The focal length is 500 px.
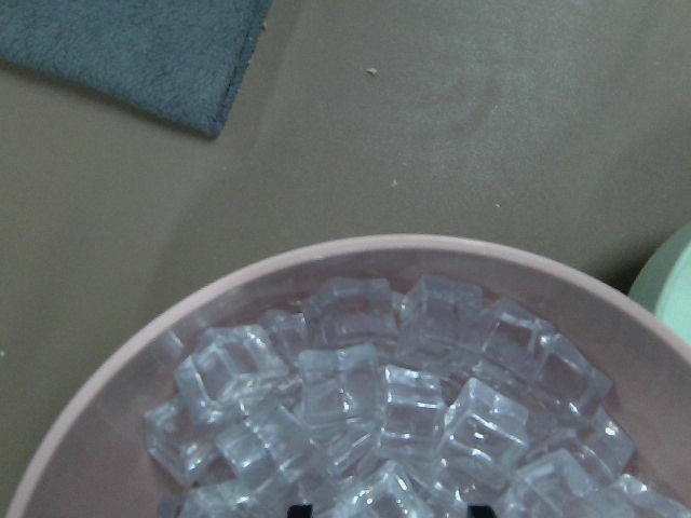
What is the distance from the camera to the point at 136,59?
206 mm

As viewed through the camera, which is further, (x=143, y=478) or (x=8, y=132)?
(x=8, y=132)

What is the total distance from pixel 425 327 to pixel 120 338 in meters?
0.135

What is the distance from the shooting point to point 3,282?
214 mm

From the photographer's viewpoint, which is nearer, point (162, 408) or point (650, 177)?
point (162, 408)

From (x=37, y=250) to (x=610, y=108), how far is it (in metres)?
0.259

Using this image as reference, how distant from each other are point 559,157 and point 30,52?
22.8 centimetres

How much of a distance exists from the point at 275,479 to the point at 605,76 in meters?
0.214

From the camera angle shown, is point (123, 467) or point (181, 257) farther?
point (181, 257)

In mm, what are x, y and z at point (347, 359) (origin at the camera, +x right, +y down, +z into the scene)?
(0, 32, 157)

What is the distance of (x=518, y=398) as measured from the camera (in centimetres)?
16.3

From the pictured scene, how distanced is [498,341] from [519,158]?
0.319 ft

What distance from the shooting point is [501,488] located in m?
0.157

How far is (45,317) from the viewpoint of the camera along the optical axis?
214 mm

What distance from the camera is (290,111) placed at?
0.218m

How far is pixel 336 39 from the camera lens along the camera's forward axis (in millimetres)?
219

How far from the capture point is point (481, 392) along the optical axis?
162 millimetres

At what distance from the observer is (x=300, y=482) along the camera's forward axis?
0.154m

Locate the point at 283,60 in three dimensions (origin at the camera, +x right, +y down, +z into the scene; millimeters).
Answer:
(-28, -86, 218)

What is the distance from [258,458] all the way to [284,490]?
0.042 feet

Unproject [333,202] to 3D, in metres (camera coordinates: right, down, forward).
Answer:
(-0.006, -0.024, 0.218)
